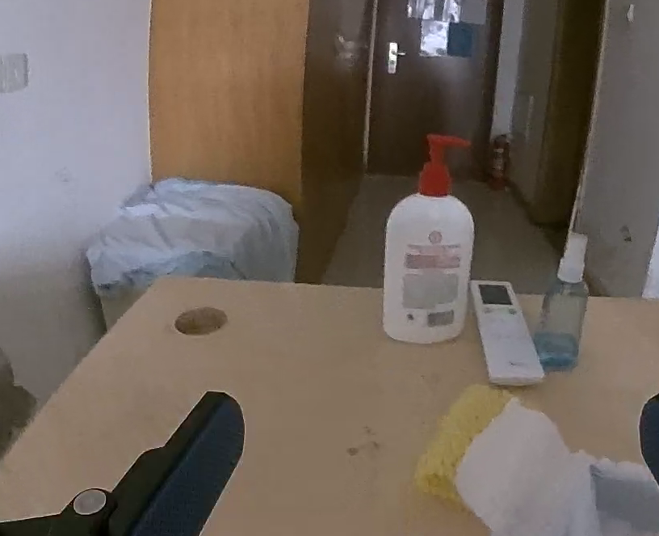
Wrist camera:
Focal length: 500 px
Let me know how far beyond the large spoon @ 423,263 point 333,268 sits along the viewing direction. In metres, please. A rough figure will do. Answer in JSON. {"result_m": null}
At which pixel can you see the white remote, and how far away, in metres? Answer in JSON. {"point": [506, 343], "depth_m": 0.44}
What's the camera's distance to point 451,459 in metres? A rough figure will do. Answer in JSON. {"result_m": 0.30}
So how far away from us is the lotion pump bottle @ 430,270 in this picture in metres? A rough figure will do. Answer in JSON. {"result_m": 0.44}
